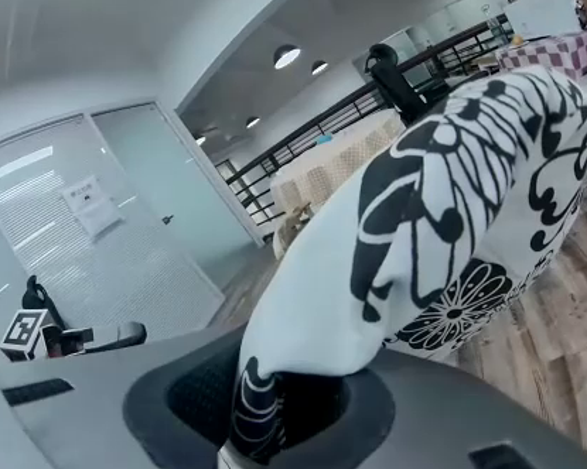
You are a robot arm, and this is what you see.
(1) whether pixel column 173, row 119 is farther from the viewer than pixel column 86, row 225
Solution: yes
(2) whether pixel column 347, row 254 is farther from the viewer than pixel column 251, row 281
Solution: no
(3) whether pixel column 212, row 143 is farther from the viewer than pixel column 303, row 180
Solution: yes
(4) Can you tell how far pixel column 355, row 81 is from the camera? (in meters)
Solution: about 5.13 metres
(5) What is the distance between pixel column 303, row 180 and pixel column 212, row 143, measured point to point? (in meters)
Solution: about 5.06 metres
